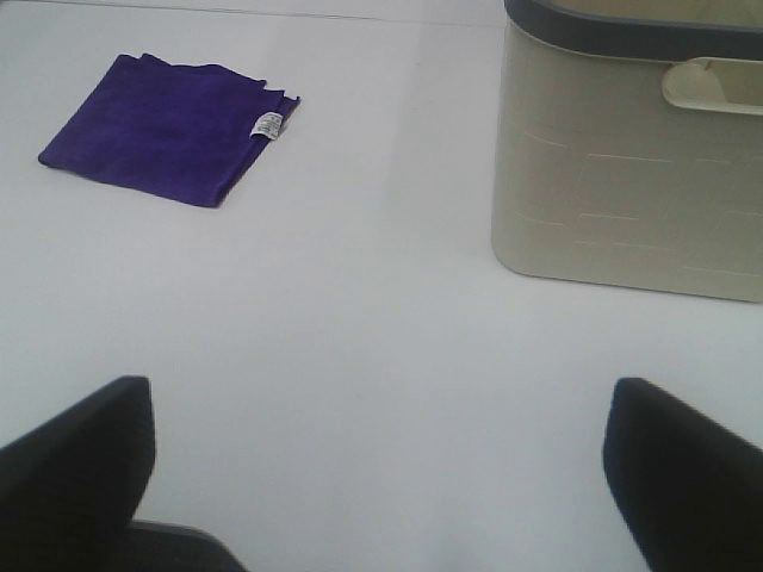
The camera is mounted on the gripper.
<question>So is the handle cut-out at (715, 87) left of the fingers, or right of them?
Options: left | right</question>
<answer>right</answer>
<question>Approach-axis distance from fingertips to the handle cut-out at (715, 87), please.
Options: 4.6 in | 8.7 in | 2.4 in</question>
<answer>8.7 in</answer>
